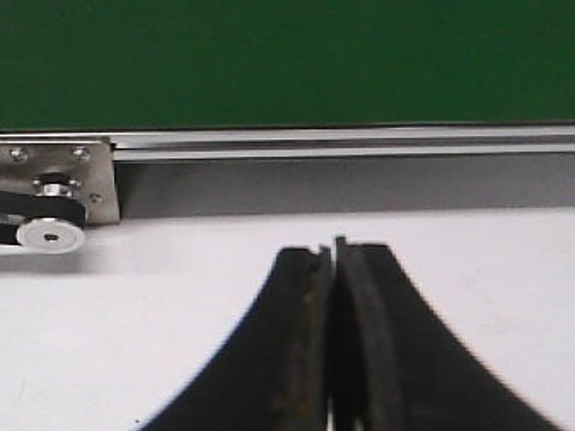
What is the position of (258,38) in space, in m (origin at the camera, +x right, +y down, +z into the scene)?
(-0.014, -0.081, 0.377)

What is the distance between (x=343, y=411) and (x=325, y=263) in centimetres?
1.9

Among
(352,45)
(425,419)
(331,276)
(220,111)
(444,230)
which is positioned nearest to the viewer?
(425,419)

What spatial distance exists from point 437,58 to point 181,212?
0.470 feet

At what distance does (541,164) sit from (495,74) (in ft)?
0.276

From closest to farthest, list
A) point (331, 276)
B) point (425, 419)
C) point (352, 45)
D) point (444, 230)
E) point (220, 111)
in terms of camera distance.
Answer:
point (425, 419), point (331, 276), point (220, 111), point (352, 45), point (444, 230)

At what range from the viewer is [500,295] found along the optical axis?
0.397 meters

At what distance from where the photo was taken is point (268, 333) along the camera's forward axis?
0.320ft

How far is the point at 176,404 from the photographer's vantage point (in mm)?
80

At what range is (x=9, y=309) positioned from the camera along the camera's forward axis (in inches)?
14.99

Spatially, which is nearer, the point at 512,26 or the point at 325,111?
the point at 325,111

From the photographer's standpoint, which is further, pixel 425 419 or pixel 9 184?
pixel 9 184

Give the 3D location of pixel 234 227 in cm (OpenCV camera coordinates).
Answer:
(-2.5, 0.5, 40.9)

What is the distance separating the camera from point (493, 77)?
1.222 ft

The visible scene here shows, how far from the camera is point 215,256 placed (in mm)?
400

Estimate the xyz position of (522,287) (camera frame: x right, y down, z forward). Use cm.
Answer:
(11.1, 3.4, 39.9)

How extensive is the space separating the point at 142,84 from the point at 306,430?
0.299m

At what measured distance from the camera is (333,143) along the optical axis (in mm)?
361

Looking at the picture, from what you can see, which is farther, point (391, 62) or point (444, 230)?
point (444, 230)

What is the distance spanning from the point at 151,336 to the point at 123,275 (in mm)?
33

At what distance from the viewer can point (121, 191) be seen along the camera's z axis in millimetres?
414

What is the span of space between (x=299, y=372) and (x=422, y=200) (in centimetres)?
34.3

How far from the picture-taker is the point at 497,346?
15.12 inches
